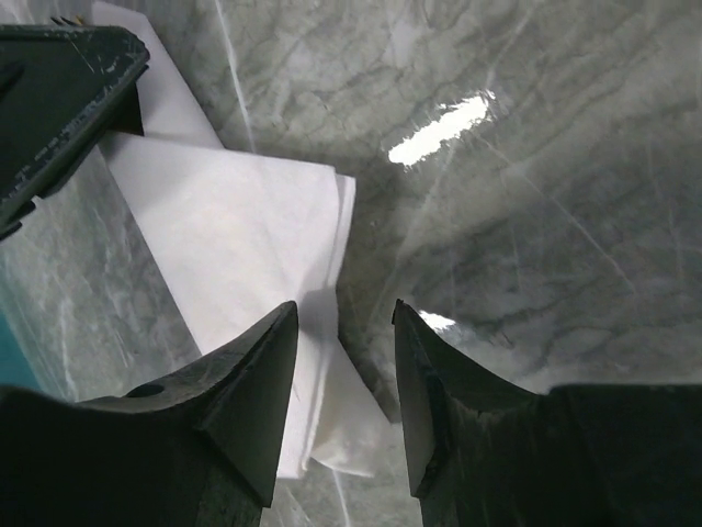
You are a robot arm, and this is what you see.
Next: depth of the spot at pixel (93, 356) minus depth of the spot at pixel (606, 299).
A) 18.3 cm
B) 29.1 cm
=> A
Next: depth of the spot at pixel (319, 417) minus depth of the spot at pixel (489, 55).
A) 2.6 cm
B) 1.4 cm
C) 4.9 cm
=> C
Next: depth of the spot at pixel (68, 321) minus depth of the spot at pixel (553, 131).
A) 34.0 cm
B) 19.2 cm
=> B
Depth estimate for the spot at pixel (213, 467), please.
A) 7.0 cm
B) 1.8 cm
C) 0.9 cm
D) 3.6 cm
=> A
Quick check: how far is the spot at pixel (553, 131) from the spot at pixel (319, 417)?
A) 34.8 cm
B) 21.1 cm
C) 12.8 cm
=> C
